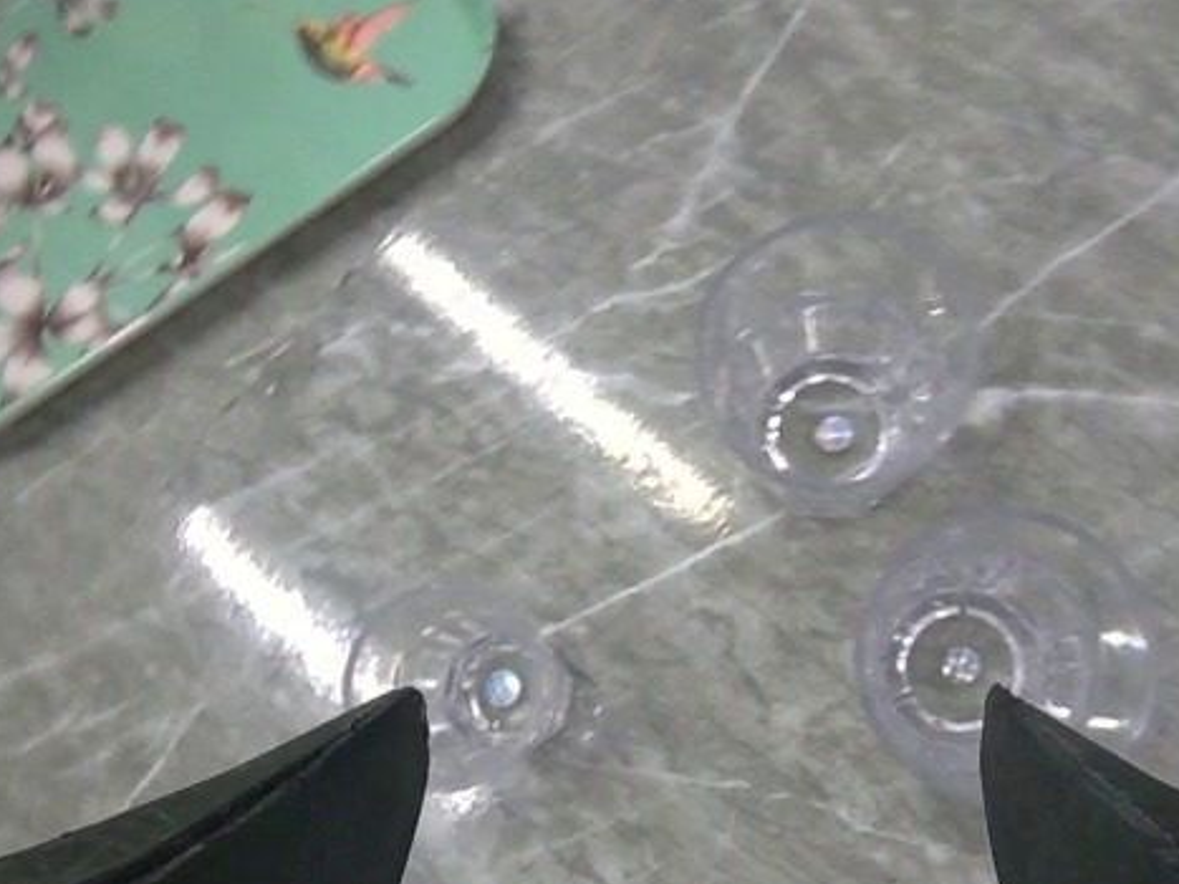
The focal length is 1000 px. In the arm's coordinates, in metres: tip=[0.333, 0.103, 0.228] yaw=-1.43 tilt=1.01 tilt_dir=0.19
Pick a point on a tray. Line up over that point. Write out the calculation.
Tray: at (137, 218)
Spot straight below the gripper: (773, 720)
Gap right in the image ~ -0.261 m
Gap up in the image ~ 0.205 m
Image right, in the arm's axes = (cos(yaw), sin(yaw)) = (cos(-1.43), sin(-1.43)) = (0.140, -0.990)
Image up, in the arm's axes = (-sin(yaw), cos(yaw)) = (0.990, 0.140)
Move = gap right * image right + gap up * image up = -0.261 * (0.140, -0.990) + 0.205 * (0.990, 0.140) = (0.166, 0.287) m
Target = tip + move = (0.333, 0.103) + (0.166, 0.287) = (0.499, 0.390) m
Distance to move = sqrt(0.166**2 + 0.287**2) = 0.332 m
Lined up before the move (within 0.02 m)? 0.332 >= 0.02, so no
